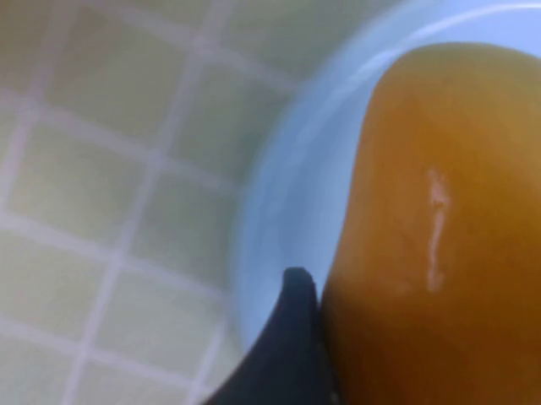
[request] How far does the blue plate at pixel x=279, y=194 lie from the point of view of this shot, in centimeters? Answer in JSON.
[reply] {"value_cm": 19.5}
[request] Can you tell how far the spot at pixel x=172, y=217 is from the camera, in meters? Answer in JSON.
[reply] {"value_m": 0.202}
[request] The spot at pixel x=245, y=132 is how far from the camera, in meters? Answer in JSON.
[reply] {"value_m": 0.193}
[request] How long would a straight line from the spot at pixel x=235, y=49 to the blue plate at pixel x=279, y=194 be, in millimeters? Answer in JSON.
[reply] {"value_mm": 55}
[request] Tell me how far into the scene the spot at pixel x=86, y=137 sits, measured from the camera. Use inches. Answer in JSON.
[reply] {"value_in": 7.6}
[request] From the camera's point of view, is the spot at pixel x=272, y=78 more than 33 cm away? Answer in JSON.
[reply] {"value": false}
